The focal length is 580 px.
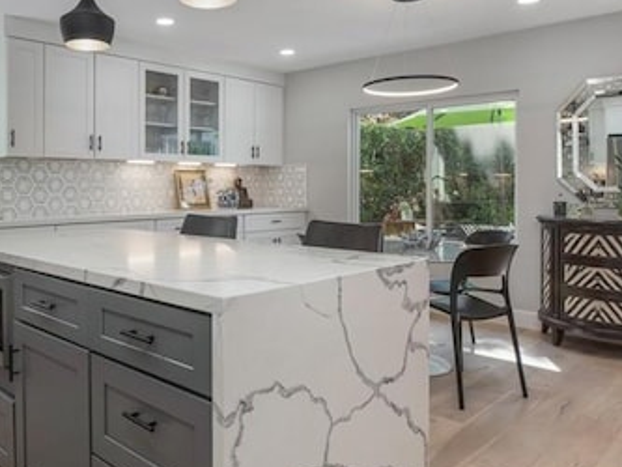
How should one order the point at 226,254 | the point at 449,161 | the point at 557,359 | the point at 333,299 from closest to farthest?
the point at 333,299 → the point at 226,254 → the point at 557,359 → the point at 449,161

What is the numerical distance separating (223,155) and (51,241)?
347cm

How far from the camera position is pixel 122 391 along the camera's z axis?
1547 mm

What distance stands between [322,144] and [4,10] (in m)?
3.44

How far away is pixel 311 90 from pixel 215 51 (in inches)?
53.1

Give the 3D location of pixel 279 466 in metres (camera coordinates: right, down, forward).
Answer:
(-0.09, 0.54, 1.44)

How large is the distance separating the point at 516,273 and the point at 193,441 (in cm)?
418

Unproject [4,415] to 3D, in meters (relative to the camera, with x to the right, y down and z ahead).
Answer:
(-1.14, 0.68, 2.09)

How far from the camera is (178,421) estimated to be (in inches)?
55.2

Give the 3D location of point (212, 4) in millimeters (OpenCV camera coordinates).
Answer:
(-353, -815, 1962)

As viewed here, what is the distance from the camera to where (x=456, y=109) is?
540cm

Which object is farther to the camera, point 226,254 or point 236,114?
point 236,114

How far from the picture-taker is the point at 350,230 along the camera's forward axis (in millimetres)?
2720

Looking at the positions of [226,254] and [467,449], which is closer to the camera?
[226,254]

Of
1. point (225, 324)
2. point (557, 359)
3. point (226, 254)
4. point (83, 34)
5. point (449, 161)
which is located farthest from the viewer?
point (449, 161)

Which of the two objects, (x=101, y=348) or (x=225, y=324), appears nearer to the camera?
(x=225, y=324)

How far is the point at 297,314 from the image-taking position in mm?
1450

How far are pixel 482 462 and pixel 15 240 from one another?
2228mm

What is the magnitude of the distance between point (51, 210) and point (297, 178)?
2.79 metres

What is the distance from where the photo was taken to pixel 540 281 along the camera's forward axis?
4.93 metres

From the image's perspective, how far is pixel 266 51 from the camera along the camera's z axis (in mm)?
5317

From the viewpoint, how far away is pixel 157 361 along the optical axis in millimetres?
1429

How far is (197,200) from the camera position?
230 inches
